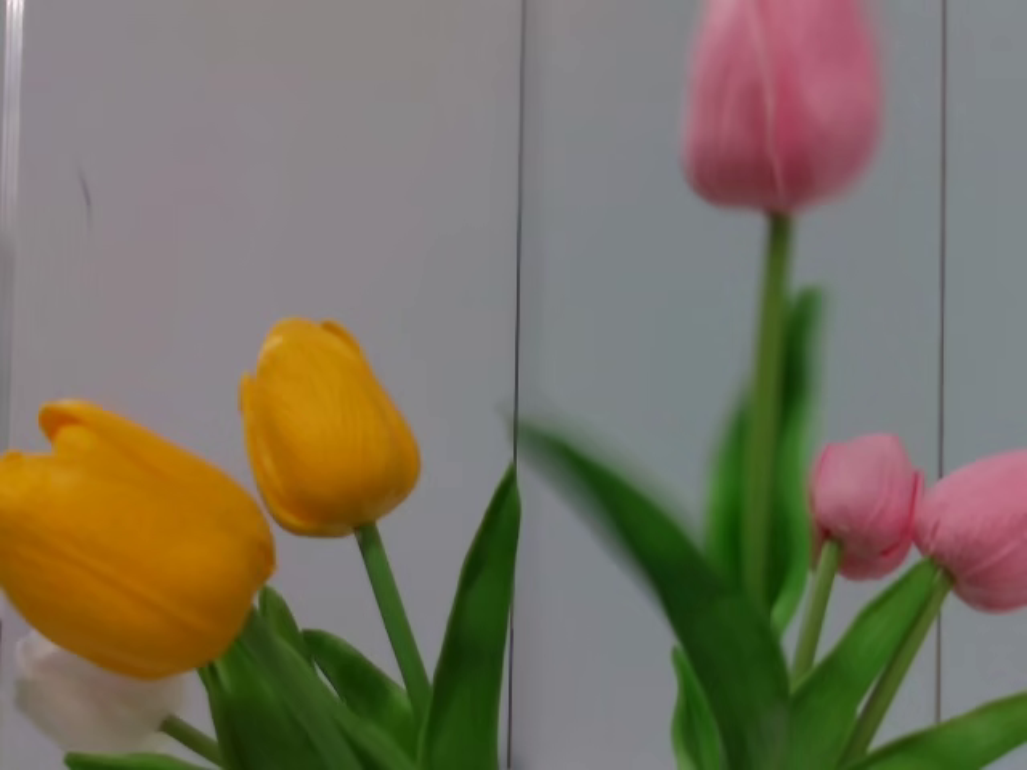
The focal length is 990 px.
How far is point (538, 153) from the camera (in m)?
0.776
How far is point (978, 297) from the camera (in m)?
0.508
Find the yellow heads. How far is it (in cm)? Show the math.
Pixel: (329, 424)
Edge pixels: (270, 330), (365, 521)
Size in the image = √((365 - 270)² + (521 - 330)²) = 213 px
Real size ≈ 4.5 cm
Depth = focal length × real size / size in the image = 990 × 4.5 / 213 = 20.9 cm
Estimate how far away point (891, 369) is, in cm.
53.8
